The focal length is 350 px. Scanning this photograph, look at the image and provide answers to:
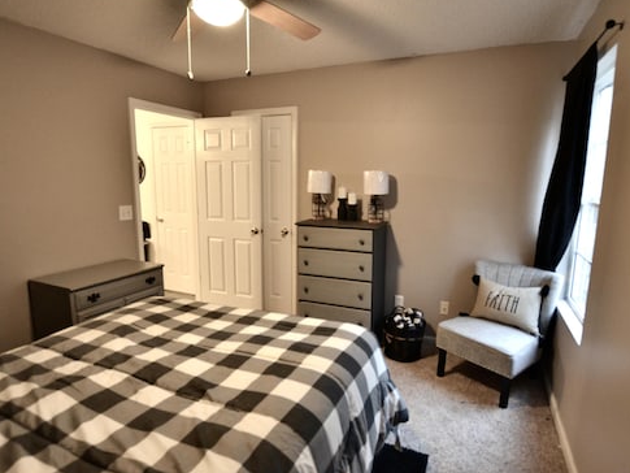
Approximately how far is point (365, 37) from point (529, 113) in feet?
4.61

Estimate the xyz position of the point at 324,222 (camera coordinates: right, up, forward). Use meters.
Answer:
(0.09, 0.12, 3.15)

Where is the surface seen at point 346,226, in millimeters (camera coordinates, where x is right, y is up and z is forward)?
(269, 83, 3000)

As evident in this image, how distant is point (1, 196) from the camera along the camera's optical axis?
238 cm

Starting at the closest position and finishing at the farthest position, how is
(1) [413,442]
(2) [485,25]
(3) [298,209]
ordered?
(1) [413,442] < (2) [485,25] < (3) [298,209]

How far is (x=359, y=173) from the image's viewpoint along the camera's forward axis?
3.35 m

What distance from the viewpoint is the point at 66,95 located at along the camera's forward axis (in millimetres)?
2689

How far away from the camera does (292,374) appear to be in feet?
4.34

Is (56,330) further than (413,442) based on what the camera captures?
Yes

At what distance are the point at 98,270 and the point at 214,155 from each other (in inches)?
61.8

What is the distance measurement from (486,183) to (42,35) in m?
3.49

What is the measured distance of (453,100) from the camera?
2.95 m

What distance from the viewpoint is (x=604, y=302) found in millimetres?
1523

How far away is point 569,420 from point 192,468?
6.52ft

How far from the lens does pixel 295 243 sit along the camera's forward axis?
12.0ft

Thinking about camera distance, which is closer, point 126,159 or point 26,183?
point 26,183

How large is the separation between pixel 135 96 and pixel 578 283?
3.80 m

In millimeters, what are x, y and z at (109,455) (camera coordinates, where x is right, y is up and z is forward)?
(-543, -580, 942)

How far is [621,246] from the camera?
1403 mm

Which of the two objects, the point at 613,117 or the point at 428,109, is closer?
the point at 613,117

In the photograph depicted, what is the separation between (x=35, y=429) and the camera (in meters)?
1.05

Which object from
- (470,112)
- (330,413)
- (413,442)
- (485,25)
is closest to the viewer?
(330,413)

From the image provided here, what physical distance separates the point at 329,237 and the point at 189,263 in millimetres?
2184
